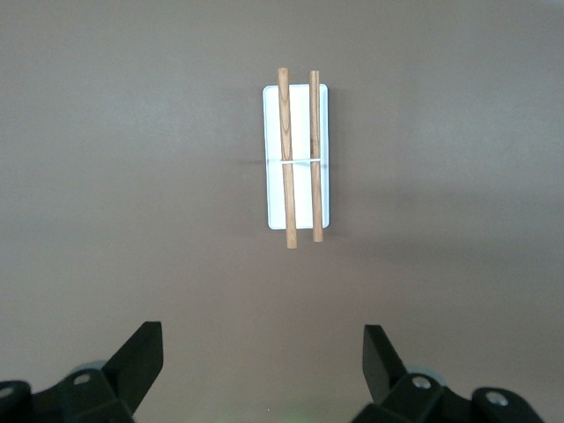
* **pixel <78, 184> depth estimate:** 595 mm.
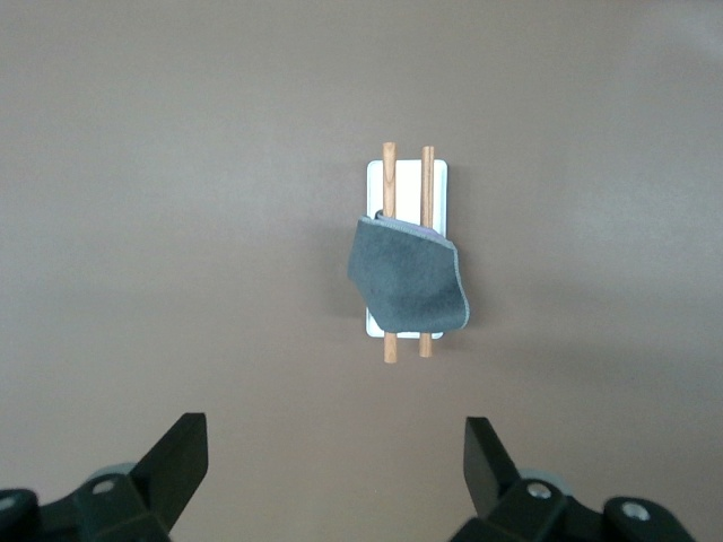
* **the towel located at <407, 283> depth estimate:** 481 mm.
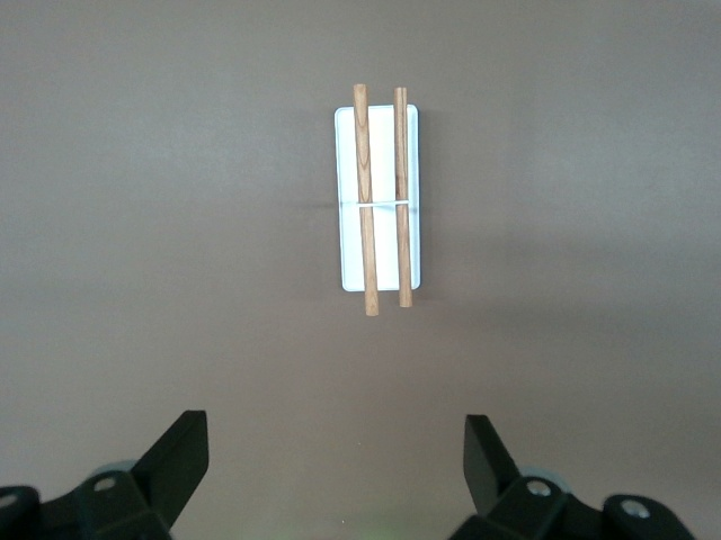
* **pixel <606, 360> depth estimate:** 615 mm.
